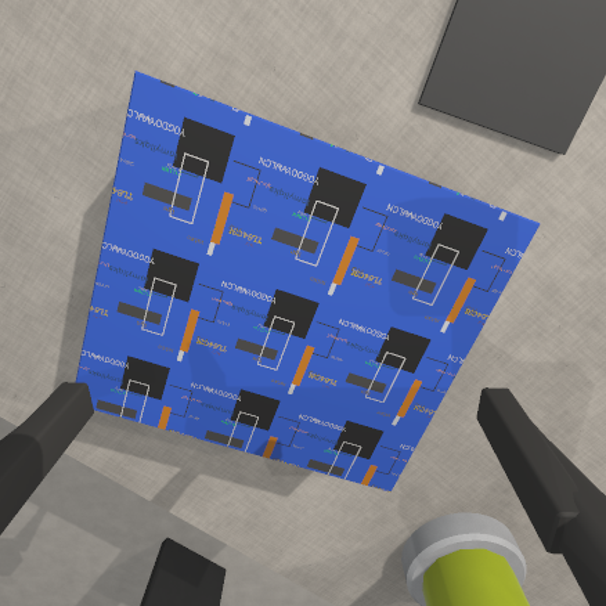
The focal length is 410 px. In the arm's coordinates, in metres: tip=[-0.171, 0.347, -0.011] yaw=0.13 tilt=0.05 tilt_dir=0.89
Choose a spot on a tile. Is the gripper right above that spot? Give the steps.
Tile: at (533, 40)
Spot straight below the gripper: (290, 304)
Gap right in the image: about 0.119 m
Gap up in the image: about 0.110 m
Image right, in the arm's axes = (cos(yaw), sin(yaw)) = (cos(0.13), sin(0.13)) = (0.992, 0.130)
Image up, in the arm's axes = (-sin(yaw), cos(yaw)) = (-0.130, 0.992)
Move = gap right * image right + gap up * image up = 0.119 * (0.992, 0.130) + 0.110 * (-0.130, 0.992) = (0.104, 0.125) m
New position = tip + move = (-0.171, 0.347) + (0.104, 0.125) = (-0.067, 0.472) m
Length of the move = sqrt(0.104^2 + 0.125^2) = 0.163 m
Lined up (within 0.02 m)? 0.163 >= 0.02, so no
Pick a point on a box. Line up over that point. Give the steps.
Box: at (284, 289)
Spot straight below the gripper: (290, 304)
Gap right in the image: about -0.002 m
Gap up in the image: about 0.006 m
Image right, in the arm's axes = (cos(yaw), sin(yaw)) = (cos(0.13), sin(0.13)) = (0.992, 0.130)
Image up, in the arm's axes = (-sin(yaw), cos(yaw)) = (-0.130, 0.992)
Move = gap right * image right + gap up * image up = -0.002 * (0.992, 0.130) + 0.006 * (-0.130, 0.992) = (-0.003, 0.006) m
New position = tip + move = (-0.171, 0.347) + (-0.003, 0.006) = (-0.174, 0.353) m
Length of the move = sqrt((-0.003)^2 + 0.006^2) = 0.007 m
Lined up before moving (within 0.02 m)? 0.007 < 0.02, so yes
